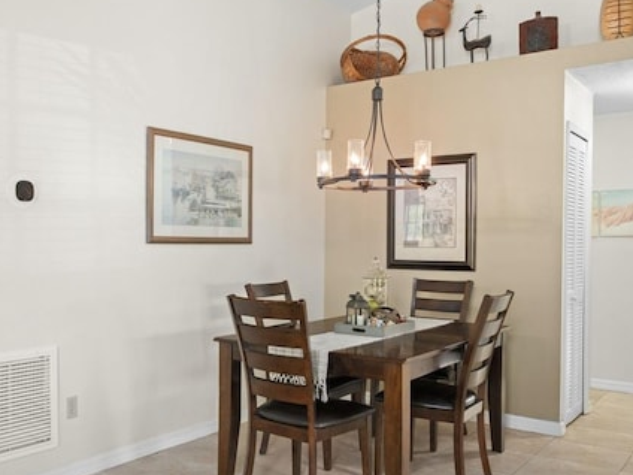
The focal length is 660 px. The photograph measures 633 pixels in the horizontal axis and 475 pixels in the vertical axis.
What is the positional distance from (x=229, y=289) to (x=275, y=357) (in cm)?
159

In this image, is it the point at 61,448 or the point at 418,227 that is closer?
the point at 61,448

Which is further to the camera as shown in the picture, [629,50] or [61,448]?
[629,50]

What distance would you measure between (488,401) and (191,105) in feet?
8.48

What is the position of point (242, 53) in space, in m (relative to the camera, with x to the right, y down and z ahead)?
(-0.51, -1.27, 4.57)

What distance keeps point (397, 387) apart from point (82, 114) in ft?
7.01

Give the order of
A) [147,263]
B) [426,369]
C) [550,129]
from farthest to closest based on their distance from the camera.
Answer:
[550,129] > [147,263] > [426,369]

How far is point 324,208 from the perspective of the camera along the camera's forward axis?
17.8 ft

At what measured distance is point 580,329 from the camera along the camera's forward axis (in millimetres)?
4976

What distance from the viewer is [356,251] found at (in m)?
5.28

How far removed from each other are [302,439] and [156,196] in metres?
1.73

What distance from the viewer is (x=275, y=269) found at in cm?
486

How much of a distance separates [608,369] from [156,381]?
13.0ft

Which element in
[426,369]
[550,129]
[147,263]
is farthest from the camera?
[550,129]

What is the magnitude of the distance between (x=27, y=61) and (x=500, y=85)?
121 inches

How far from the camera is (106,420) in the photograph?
3.57m

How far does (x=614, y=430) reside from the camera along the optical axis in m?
4.58

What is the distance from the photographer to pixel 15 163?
10.2 ft

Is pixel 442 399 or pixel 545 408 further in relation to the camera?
pixel 545 408

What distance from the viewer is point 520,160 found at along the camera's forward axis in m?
4.63

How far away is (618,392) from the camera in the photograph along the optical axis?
576 centimetres

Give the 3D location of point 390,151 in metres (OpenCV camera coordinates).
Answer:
(0.53, -0.62, 4.89)

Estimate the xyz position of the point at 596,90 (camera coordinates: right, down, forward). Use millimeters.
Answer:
(1980, -1045, 4957)
